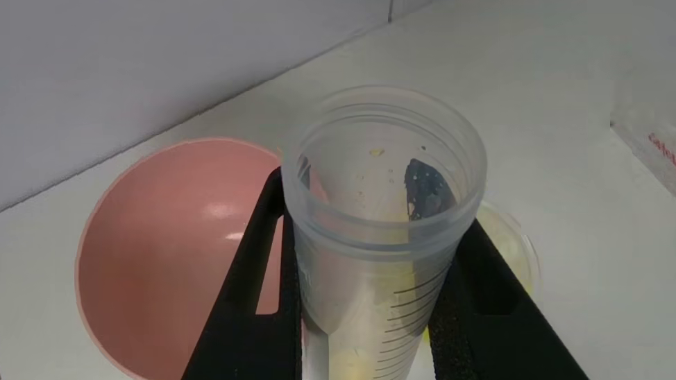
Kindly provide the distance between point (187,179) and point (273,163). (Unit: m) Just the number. 0.066
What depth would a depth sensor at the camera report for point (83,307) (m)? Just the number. 0.244
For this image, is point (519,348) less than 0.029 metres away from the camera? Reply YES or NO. NO
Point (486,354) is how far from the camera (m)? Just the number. 0.071
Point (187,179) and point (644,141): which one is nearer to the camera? point (187,179)
